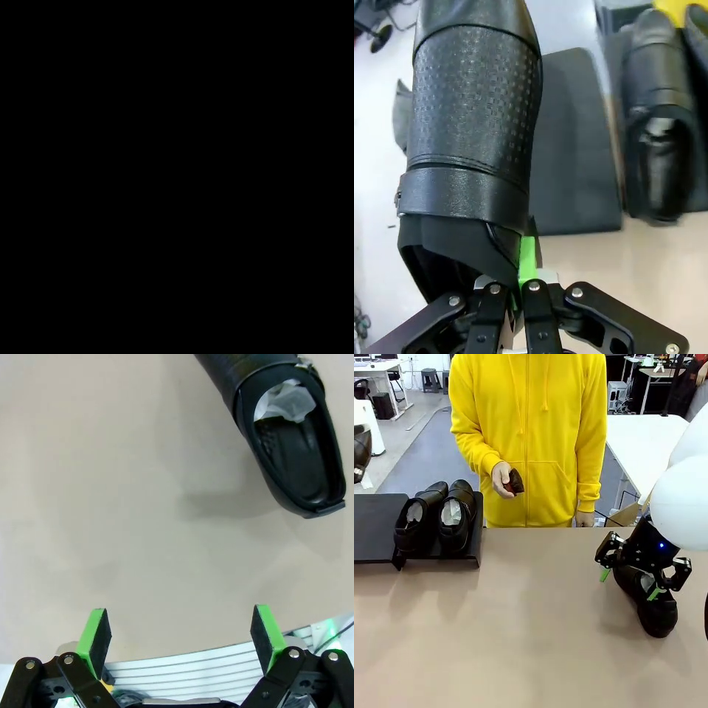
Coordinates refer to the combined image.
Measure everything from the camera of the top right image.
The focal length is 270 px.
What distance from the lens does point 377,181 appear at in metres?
1.886

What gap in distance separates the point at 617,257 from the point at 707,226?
0.504 ft

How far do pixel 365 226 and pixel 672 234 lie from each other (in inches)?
86.29

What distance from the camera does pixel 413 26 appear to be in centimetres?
207.2

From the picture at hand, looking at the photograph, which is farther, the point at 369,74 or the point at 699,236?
the point at 369,74

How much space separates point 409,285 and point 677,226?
176.7cm

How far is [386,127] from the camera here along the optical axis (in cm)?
194.9

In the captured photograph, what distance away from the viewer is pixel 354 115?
85.54 inches

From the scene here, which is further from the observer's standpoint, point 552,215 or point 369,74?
point 369,74

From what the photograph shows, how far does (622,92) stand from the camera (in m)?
0.305

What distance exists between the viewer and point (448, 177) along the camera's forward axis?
4.20 inches

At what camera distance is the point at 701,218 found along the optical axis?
35.4 centimetres

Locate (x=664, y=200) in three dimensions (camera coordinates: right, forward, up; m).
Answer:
(0.153, 0.281, -0.026)

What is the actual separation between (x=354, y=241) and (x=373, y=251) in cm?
30.3

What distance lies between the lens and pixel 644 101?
252 millimetres

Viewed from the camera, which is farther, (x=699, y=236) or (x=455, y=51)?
(x=699, y=236)

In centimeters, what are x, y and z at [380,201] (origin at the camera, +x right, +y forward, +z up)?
(-115.2, 183.5, -18.8)
